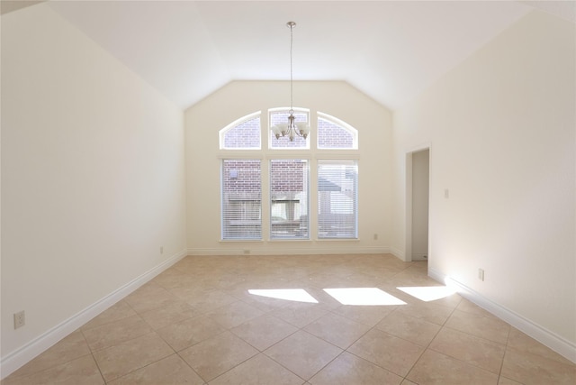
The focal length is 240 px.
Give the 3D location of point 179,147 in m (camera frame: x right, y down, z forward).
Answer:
(-2.15, -0.89, 4.80)

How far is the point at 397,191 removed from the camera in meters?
4.89

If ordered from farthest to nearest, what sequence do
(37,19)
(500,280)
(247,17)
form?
(247,17)
(500,280)
(37,19)

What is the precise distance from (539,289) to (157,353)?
3.40m

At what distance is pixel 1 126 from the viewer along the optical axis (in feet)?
5.93

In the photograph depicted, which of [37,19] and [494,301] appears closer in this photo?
[37,19]

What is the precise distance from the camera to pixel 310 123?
512 cm

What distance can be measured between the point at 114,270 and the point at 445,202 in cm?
449

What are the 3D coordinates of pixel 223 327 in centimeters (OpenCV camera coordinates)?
(-64, 134, 241)

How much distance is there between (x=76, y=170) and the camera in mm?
2459

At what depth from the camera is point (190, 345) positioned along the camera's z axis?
7.00 ft

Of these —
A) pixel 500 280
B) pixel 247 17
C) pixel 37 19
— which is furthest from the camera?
pixel 247 17

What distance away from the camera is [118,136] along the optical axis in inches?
121

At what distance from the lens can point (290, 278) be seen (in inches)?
148

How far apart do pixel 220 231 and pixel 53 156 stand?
3.16 m

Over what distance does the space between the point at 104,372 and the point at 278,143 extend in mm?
4270

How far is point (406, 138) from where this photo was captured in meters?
4.54

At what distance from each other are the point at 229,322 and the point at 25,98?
2.67 meters

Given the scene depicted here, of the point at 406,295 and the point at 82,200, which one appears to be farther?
the point at 406,295

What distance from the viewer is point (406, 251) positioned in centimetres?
457

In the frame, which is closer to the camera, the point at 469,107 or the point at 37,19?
the point at 37,19

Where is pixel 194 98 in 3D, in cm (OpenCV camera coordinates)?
(-185, -186, 481)

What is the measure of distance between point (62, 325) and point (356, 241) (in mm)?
4591
